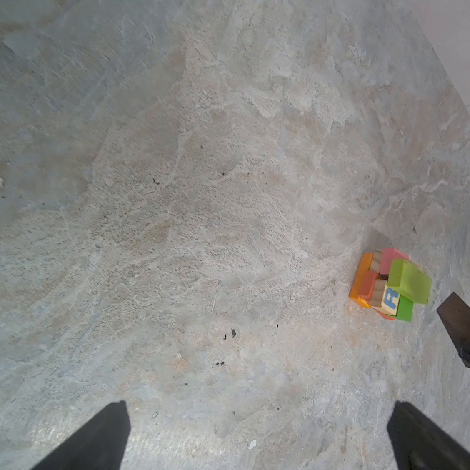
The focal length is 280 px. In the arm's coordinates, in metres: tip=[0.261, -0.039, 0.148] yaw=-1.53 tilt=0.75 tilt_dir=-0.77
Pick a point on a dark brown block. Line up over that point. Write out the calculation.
Dark brown block: at (463, 323)
Spot straight below the gripper: (150, 333)
Gap right in the image ≈ 0.279 m
Gap up in the image ≈ -0.009 m, ignoring height (the point only appears above the landing spot because of the viewpoint)
Image right, in the arm's axes = (cos(yaw), sin(yaw)) = (cos(-1.53), sin(-1.53)) = (0.041, -0.999)
Image up, in the arm's axes = (-sin(yaw), cos(yaw)) = (0.999, 0.041)
Move = gap right · image right + gap up · image up = 0.279 · (0.041, -0.999) + (-0.009) · (0.999, 0.041) = (0.002, -0.279) m
Target = tip + move = (0.261, -0.039) + (0.002, -0.279) = (0.263, -0.318) m
Length of the move = √(0.002² + (-0.279)²) = 0.279 m
Lined up to begin with (within 0.02 m)? 0.279 ≥ 0.02, so no
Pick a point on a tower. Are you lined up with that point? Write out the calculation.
Tower: at (390, 284)
Spot straight below the gripper: (150, 333)
Gap right in the image ≈ 0.238 m
Gap up in the image ≈ 0.026 m
Image right, in the arm's axes = (cos(yaw), sin(yaw)) = (cos(-1.53), sin(-1.53)) = (0.041, -0.999)
Image up, in the arm's axes = (-sin(yaw), cos(yaw)) = (0.999, 0.041)
Move = gap right · image right + gap up · image up = 0.238 · (0.041, -0.999) + 0.026 · (0.999, 0.041) = (0.036, -0.237) m
Target = tip + move = (0.261, -0.039) + (0.036, -0.237) = (0.297, -0.276) m
Length of the move = √(0.036² + (-0.237)²) = 0.240 m
Lined up (within 0.02 m)? 0.240 ≥ 0.02, so no
